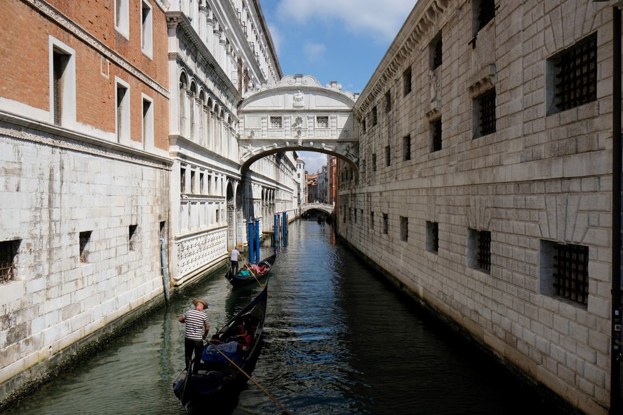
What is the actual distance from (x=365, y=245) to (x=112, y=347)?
45.1 ft

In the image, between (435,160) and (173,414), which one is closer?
(173,414)

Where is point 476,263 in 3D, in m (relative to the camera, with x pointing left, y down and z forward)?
(-3.06, 1.03, 8.58)

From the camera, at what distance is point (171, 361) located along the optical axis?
8.16 metres

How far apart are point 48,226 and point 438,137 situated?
8332 millimetres

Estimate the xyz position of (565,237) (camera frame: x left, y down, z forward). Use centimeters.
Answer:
(-306, 36, 556)

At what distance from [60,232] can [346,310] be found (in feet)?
23.6

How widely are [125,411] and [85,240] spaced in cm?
335

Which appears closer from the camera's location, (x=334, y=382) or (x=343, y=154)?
(x=334, y=382)

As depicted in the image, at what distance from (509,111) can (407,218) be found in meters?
6.94

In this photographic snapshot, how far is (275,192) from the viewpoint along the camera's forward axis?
1689 inches

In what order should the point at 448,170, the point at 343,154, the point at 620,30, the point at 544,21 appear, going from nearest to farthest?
the point at 620,30, the point at 544,21, the point at 448,170, the point at 343,154

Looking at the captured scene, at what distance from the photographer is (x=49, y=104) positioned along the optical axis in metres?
7.10

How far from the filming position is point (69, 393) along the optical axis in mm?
6598

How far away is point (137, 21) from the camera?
10719mm

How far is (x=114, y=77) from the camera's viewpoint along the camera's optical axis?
953 cm

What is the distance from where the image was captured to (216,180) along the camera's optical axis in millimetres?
18547

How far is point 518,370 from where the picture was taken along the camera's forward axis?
6617 mm

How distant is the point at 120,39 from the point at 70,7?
2.13 metres

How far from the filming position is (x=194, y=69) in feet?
48.4

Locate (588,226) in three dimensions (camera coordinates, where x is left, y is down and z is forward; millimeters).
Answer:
(-3100, 210, 5176)

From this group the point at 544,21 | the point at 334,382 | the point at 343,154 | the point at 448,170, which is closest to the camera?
the point at 544,21
